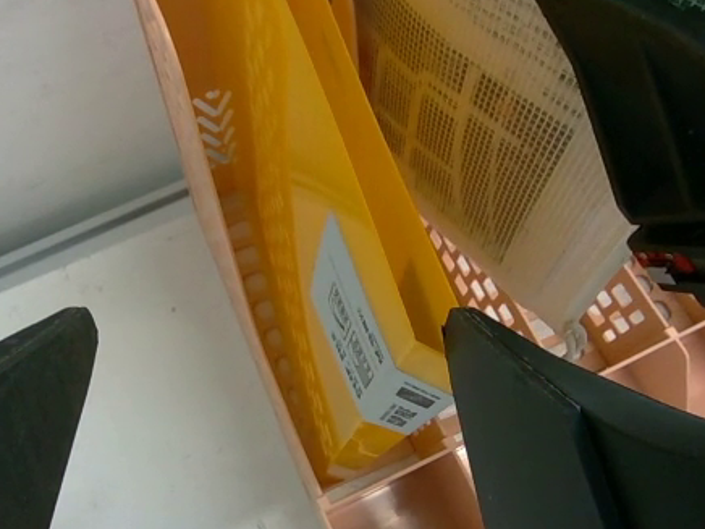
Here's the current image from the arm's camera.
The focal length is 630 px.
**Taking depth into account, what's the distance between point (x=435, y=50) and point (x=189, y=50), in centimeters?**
roughly 15.9 centimeters

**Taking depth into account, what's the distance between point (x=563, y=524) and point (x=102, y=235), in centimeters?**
roughly 46.9 centimeters

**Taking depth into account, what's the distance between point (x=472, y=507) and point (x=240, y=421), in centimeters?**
roughly 16.2 centimeters

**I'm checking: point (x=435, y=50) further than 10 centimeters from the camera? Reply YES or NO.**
YES

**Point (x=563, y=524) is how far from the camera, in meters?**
roughly 0.089 meters

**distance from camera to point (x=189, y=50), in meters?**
roughly 0.337 meters

